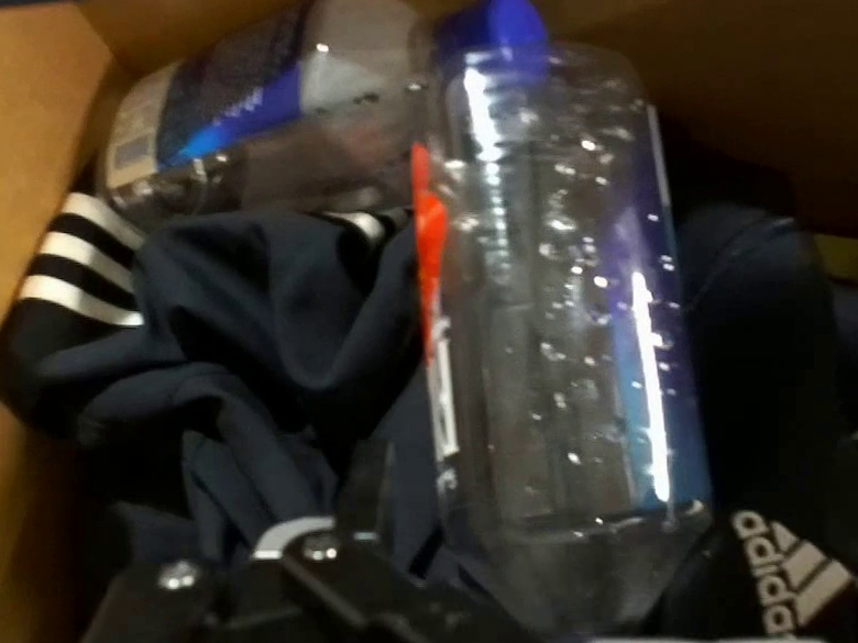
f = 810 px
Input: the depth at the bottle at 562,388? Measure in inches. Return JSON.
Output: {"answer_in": 7.5}
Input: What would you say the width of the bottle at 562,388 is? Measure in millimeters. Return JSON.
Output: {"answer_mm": 65}
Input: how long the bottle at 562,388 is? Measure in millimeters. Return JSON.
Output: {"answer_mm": 153}
